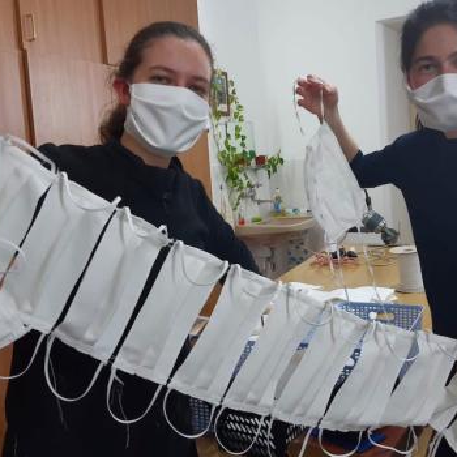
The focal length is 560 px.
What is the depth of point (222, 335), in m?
0.833
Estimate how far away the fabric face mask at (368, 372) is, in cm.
94.3
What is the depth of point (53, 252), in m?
0.741
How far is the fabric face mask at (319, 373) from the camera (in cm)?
90.8
